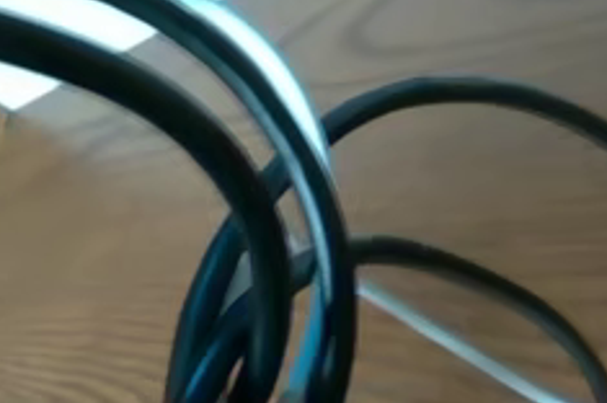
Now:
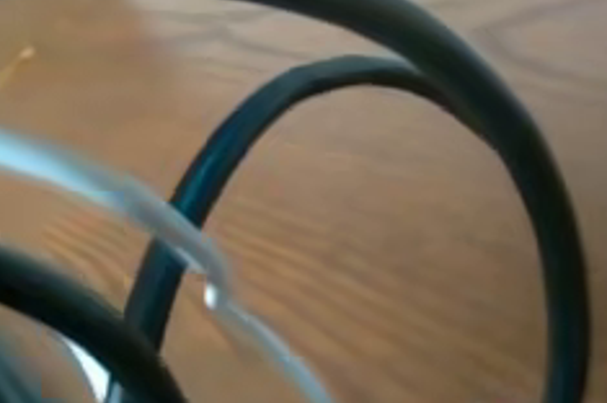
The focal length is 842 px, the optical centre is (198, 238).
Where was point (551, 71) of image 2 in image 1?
[412, 50]
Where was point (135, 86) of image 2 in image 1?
[67, 207]
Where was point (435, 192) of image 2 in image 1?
[352, 202]
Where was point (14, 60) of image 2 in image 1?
out of view
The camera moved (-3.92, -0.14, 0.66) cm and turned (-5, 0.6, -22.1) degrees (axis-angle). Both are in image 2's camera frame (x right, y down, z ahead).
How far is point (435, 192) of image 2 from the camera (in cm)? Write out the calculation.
In image 1: (352, 202)
Lens distortion: small
Corrected for the turn = (352, 202) rotated by (5, -0.6, 22.1) degrees = (360, 189)
Parallax in x = 360 − 435 = -75 px
Pixels from centre = 360 − 198 = 162 px
Depth = (focal length × move right − pixels from centre × move ahead) ÷ parallax = (842 × (-3.92) − 162 × 0.66) ÷ (-75) = (-3300.64 − 106.92) ÷ (-75) = -3407.56 ÷ (-75) = 45.4 cm
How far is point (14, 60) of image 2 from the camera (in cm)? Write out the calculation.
In image 1: out of view, so can't triangulate
Estimated depth ≈ 96.6 cm
